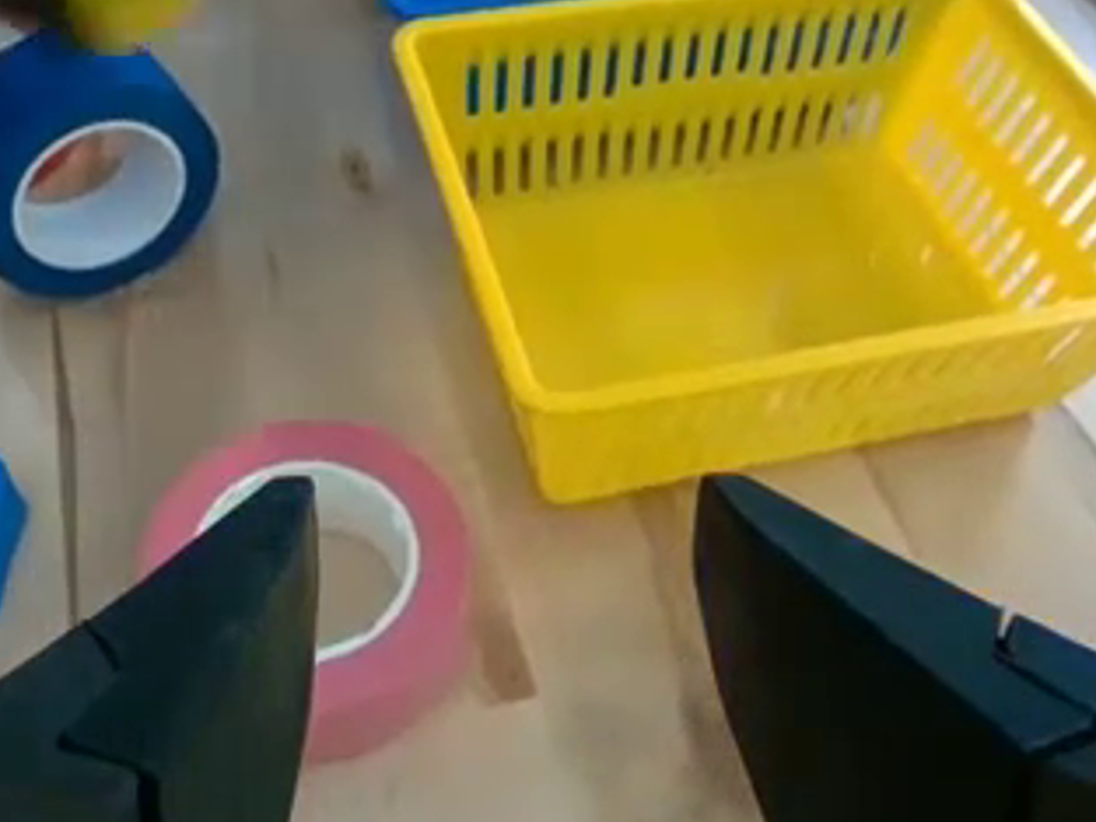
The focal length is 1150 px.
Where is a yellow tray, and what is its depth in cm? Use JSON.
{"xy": [831, 229], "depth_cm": 30.3}
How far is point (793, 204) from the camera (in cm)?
30.8
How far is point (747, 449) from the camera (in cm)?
23.6
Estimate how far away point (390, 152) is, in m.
0.323
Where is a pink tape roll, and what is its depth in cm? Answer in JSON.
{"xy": [386, 669], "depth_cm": 20.1}
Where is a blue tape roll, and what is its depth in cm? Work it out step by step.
Location: (54, 92)
Edges: (11, 51), (142, 270)
Span in the image = sqrt((142 - 11)**2 + (270 - 51)**2) = 255 px
Physical span ~ 6.0 cm
Distance = focal length * physical span / span in the image = 1150 * 6.0 / 255 = 27.1 cm
